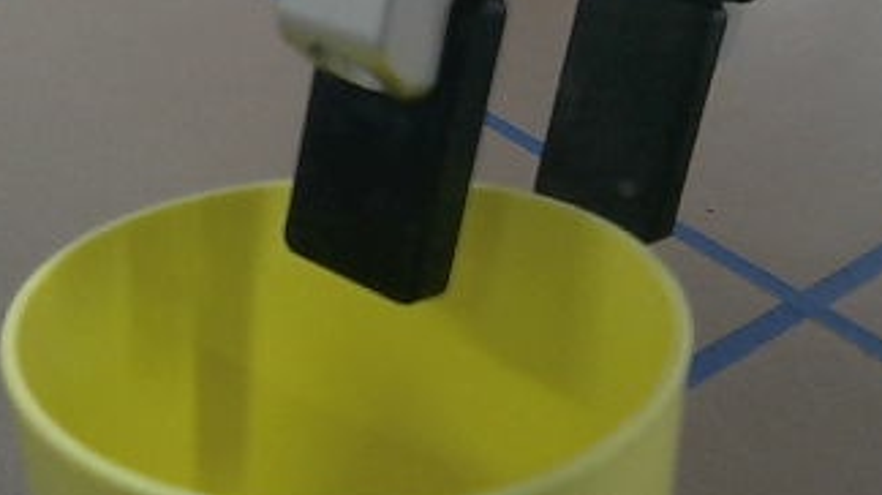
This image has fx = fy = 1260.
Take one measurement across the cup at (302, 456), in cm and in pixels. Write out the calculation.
Real span ≈ 6.4 cm
Edge pixels: (25, 456), (676, 456)
Apparent span = 676 - 25 = 651 px
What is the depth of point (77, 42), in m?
0.619
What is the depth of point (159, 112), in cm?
55.9
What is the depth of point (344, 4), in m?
0.152
